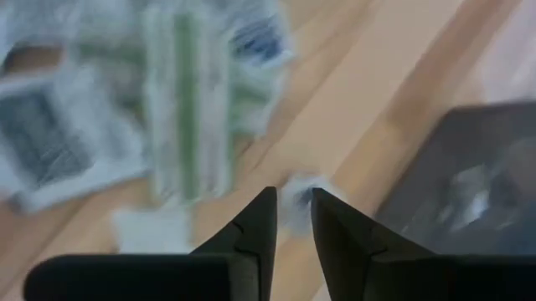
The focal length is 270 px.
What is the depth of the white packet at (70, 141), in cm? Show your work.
Actual size ≈ 4.8 cm
Edges: (54, 73), (83, 195)
Size in the image = √((83 - 54)² + (195 - 73)²) = 125 px
Distance = focal length · actual size / size in the image = 270 · 4.8 / 125 = 10.4 cm
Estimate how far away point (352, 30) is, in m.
0.148
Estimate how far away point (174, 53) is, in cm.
10.4
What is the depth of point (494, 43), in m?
0.197
